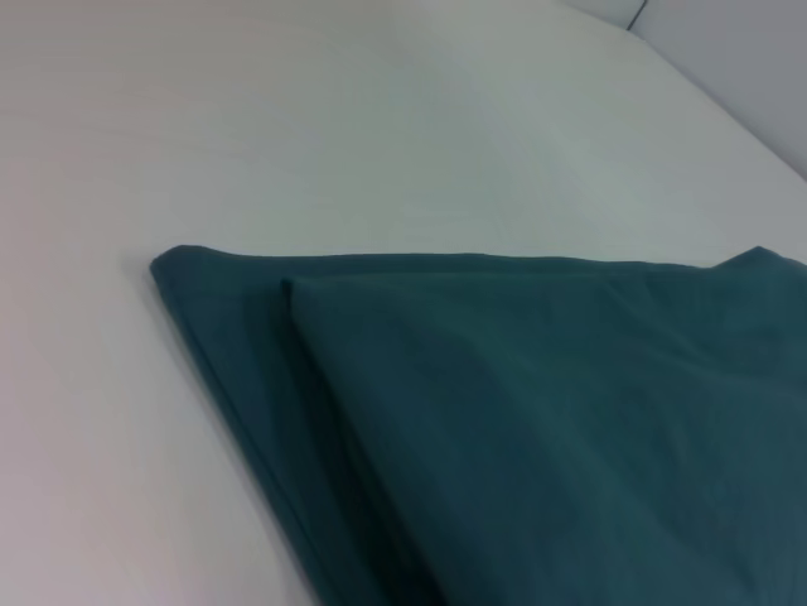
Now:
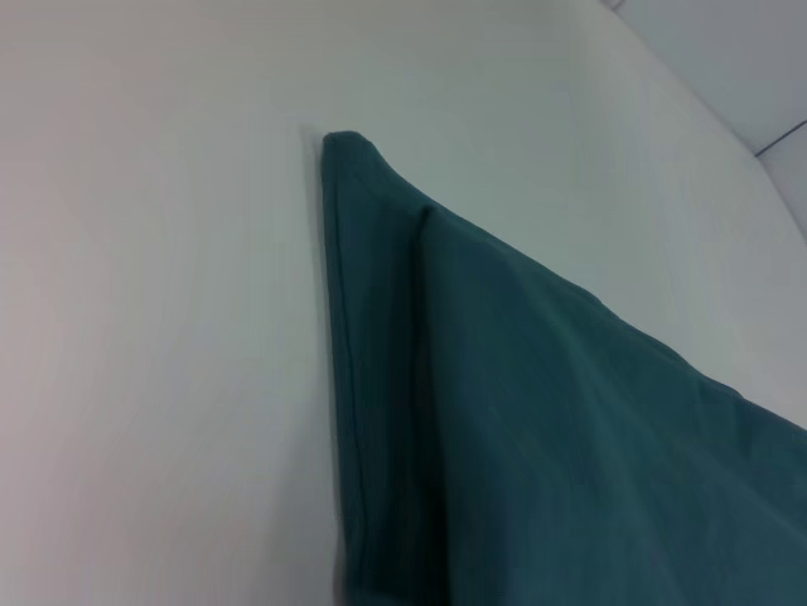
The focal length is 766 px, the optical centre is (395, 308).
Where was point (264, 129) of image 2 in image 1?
[24, 261]
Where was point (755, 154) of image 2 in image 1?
[626, 28]
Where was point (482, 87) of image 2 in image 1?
[292, 95]
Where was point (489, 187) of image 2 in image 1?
[325, 200]
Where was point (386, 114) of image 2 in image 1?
[180, 175]
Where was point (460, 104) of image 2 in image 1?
[270, 124]
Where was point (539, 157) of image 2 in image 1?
[377, 141]
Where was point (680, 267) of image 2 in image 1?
[568, 184]
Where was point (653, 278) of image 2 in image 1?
[541, 211]
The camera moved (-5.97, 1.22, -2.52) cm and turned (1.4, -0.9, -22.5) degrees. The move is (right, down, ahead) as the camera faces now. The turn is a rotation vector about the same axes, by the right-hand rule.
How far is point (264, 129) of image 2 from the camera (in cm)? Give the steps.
Same point in image 1: (24, 261)
Lens distortion: small
Corrected for the turn = (24, 261) rotated by (-1.4, 0.9, 22.5) degrees = (82, 145)
Parallax in x = 82 - 264 = -182 px
Pixels from centre = 82 - 395 = -313 px
Depth = (focal length · move right - pixels from centre · move ahead) / parallax = (766 · (-5.97) - (-313) · (-2.52)) / (-182) = (-4573.02 - 788.76) / (-182) = -5361.78 / (-182) = 29.5 cm
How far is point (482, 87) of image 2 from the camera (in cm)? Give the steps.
Same point in image 1: (292, 95)
Lens distortion: small
Corrected for the turn = (292, 95) rotated by (-1.4, 0.9, 22.5) degrees = (390, 94)
Parallax in x = 390 - 482 = -92 px
Pixels from centre = 390 - 395 = -5 px
Depth = (focal length · move right - pixels from centre · move ahead) / parallax = (766 · (-5.97) - (-5) · (-2.52)) / (-92) = (-4573.02 - 12.6) / (-92) = -4585.62 / (-92) = 49.8 cm
